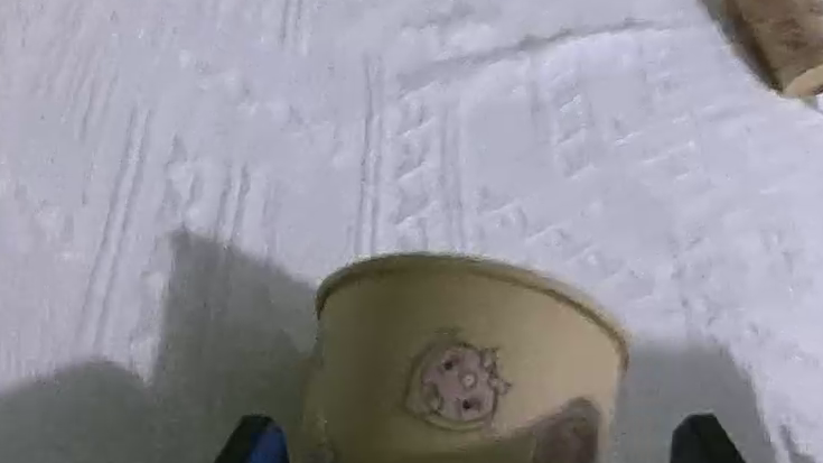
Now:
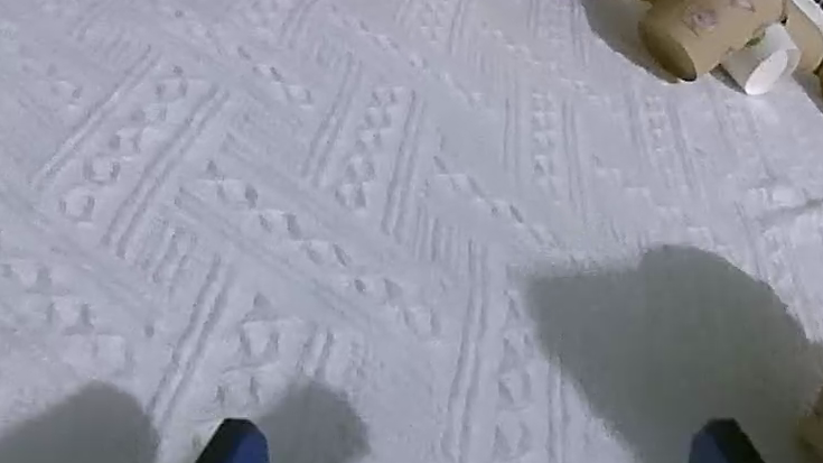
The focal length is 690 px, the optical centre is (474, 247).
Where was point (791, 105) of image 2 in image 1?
out of view
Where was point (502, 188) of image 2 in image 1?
out of view
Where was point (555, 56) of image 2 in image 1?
out of view
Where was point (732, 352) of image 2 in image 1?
[247, 318]
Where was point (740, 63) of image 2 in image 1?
out of view
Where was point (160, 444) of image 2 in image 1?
out of view
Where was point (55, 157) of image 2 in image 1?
out of view
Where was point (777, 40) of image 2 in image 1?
out of view
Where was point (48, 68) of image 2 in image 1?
out of view
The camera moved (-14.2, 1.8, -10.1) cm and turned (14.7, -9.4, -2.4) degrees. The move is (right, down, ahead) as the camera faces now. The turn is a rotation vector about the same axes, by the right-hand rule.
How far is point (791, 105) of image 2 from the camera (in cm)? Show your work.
Match in image 1: out of view, so can't triangulate
Depth ≈ 52.5 cm
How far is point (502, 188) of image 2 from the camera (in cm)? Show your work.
Match in image 1: out of view, so can't triangulate
Depth ≈ 27.9 cm
